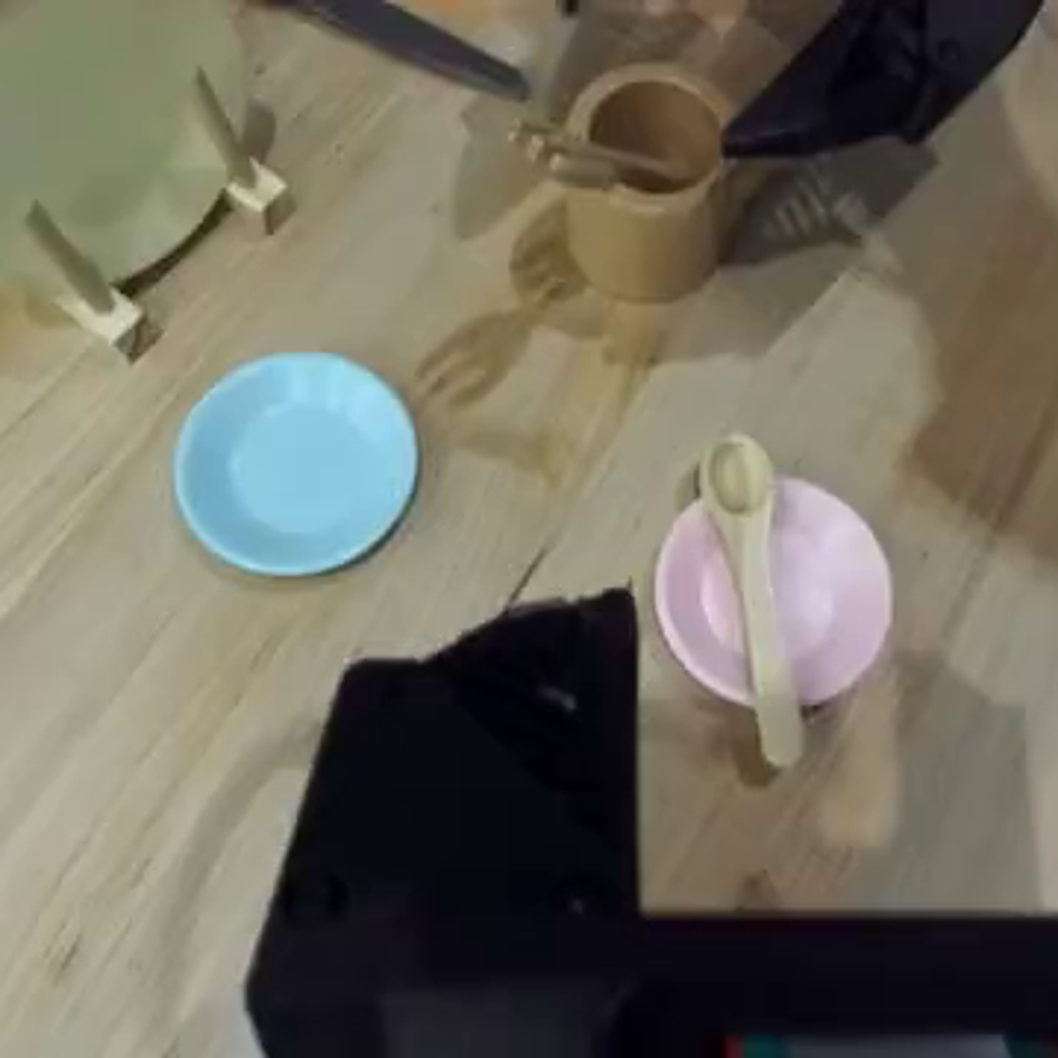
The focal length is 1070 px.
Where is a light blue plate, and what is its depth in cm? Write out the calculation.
Location: (301, 465)
Endpoints: (171, 464), (418, 464)
Apparent span = 418 - 171 = 247 px
Physical span ~ 8.0 cm
Distance = focal length * physical span / apparent span = 1070 * 8.0 / 247 = 34.7 cm
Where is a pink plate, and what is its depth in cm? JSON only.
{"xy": [815, 589], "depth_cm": 35.9}
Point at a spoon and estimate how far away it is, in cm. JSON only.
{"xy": [747, 589], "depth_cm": 35.2}
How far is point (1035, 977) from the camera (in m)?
0.087
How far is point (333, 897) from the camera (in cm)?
10.8
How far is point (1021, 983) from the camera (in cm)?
8.7
